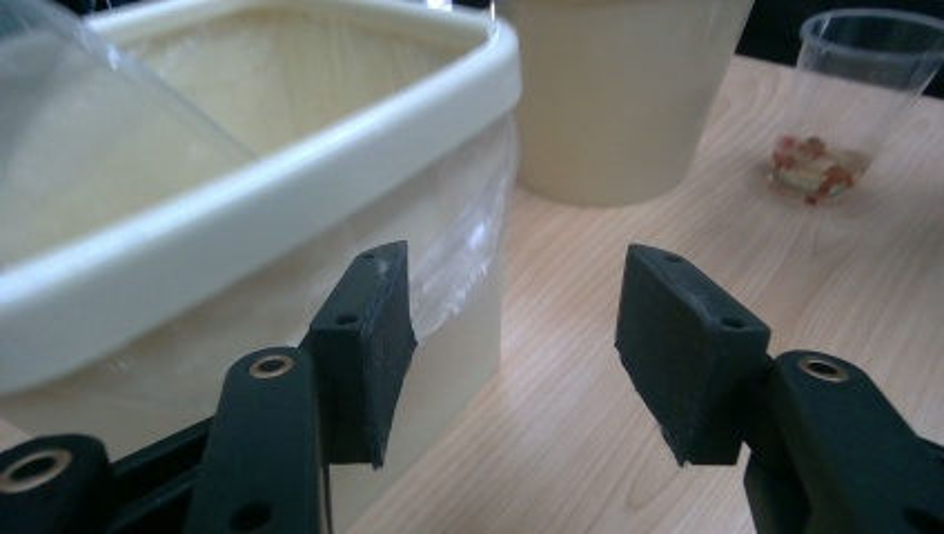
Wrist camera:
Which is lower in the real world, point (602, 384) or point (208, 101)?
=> Point (602, 384)
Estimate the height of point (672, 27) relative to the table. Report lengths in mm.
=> 108 mm
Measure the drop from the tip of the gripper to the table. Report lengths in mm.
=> 109 mm
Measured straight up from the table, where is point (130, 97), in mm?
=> 119 mm
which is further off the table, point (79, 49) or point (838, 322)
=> Point (79, 49)
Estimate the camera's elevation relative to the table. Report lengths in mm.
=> 194 mm
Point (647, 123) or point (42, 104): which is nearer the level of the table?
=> Point (647, 123)
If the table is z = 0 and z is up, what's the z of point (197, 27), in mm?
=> 135 mm
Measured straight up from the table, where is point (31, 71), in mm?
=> 137 mm
